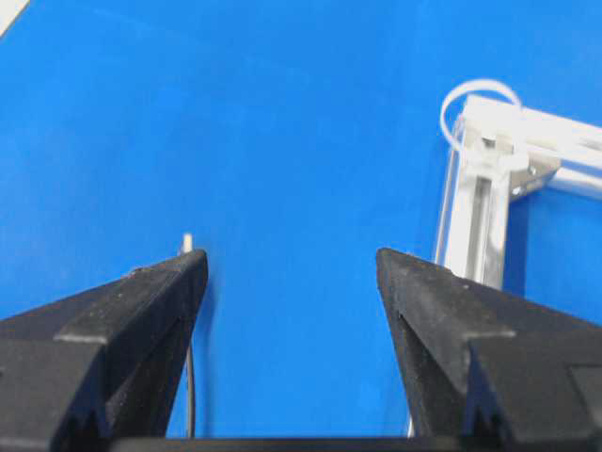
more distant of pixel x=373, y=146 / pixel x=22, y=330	pixel x=373, y=146
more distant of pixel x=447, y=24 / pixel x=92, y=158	pixel x=447, y=24
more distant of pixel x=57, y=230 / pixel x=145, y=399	pixel x=57, y=230
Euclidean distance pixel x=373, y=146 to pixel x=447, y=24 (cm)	12.7
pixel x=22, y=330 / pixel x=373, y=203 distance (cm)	26.7
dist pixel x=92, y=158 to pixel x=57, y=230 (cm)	4.8
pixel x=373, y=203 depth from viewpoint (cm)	34.5
